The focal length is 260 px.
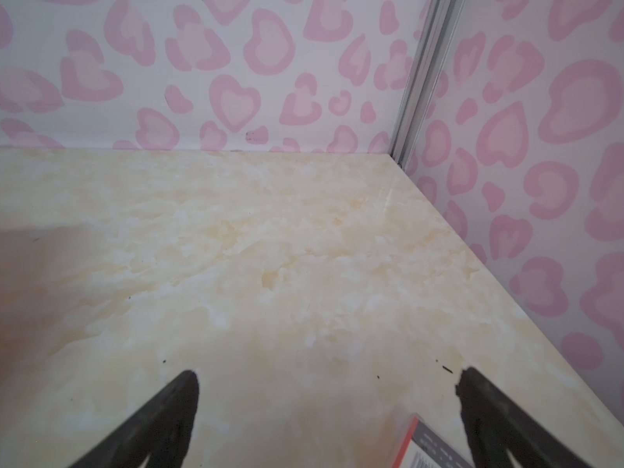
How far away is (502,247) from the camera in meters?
0.330

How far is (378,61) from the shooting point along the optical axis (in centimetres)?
40.9

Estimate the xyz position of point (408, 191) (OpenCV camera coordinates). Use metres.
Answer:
(0.145, -0.059, 0.385)

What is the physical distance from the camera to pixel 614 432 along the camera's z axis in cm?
17.7

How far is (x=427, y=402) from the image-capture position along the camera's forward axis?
180mm

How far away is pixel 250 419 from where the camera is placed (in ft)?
0.542

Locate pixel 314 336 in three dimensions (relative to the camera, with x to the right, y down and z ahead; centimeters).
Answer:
(0.2, 7.6, 20.8)

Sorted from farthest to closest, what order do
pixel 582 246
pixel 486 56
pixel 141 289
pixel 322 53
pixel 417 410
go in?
pixel 322 53, pixel 486 56, pixel 582 246, pixel 141 289, pixel 417 410

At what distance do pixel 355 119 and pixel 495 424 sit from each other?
457 mm

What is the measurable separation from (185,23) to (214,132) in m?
0.129

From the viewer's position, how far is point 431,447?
0.484ft

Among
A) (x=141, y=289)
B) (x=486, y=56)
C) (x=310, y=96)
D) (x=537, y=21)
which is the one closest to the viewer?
(x=141, y=289)

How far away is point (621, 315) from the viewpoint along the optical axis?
0.224 metres

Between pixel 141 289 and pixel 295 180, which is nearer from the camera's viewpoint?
pixel 141 289

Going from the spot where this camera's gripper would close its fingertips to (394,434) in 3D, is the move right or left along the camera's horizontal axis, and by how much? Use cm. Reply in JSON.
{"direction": "right", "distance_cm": 4.9}

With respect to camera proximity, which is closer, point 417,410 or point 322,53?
point 417,410

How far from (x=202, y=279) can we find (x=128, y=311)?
5.5cm

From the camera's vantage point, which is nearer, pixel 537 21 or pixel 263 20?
pixel 537 21

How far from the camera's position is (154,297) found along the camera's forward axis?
218 millimetres

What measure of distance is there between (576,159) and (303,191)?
0.972 ft

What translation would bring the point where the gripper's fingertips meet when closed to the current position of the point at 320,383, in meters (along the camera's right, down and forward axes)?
(0.002, 0.048, 0.089)

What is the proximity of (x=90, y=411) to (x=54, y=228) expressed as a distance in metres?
0.180

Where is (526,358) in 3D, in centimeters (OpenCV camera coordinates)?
(18.2, 9.8, 21.1)

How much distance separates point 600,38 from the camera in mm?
226

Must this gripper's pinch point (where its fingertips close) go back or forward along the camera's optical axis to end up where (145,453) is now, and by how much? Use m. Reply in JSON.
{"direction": "back", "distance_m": 0.023}

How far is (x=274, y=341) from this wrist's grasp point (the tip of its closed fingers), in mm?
116

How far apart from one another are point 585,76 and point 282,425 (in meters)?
0.386
